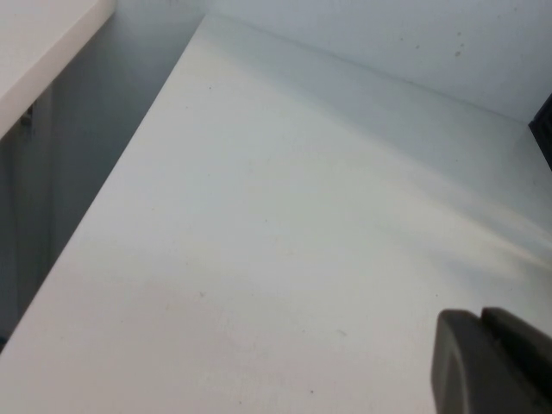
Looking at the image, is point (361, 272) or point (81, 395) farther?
point (361, 272)

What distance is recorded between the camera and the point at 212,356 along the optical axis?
26.2 cm

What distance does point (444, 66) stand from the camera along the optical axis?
57.5cm

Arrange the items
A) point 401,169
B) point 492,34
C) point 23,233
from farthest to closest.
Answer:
point 23,233 → point 492,34 → point 401,169

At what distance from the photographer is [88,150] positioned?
0.701 m

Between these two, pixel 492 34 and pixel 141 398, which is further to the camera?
pixel 492 34

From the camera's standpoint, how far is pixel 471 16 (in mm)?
539

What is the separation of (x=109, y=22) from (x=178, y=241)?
378 millimetres

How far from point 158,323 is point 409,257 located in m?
0.183

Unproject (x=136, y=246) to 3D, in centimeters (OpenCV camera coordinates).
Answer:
(-7.8, 1.9, 29.9)

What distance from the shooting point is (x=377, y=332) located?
0.304m

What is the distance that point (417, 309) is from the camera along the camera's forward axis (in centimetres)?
32.8

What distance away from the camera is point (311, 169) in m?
0.408

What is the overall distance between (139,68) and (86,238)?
0.375 m

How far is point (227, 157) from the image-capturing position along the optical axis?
387 mm

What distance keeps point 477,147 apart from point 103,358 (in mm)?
417

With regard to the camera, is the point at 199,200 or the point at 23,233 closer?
the point at 199,200

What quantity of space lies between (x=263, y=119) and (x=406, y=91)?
0.678 feet

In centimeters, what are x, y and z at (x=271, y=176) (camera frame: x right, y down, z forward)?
(-0.1, -2.8, 38.6)

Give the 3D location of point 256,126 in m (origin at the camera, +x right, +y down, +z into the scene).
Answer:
(-0.013, -0.072, 0.429)

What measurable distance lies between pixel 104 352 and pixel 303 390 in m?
0.098

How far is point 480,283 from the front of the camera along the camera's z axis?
0.366 meters

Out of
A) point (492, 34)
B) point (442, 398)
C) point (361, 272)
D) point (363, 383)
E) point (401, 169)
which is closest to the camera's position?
point (442, 398)
